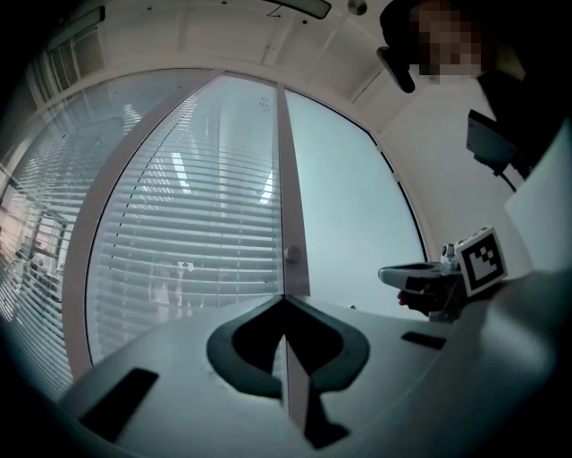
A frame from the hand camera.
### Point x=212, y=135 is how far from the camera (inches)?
Approximately 12.0 inches.

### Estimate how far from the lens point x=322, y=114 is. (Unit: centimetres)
Approximately 71.9 centimetres.

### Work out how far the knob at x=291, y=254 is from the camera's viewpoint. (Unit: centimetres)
Approximately 25.5 centimetres.

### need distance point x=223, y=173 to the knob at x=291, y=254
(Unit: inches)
Approximately 9.2 inches.

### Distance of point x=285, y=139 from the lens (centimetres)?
Approximately 39.5 centimetres.

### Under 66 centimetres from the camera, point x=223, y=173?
Yep.

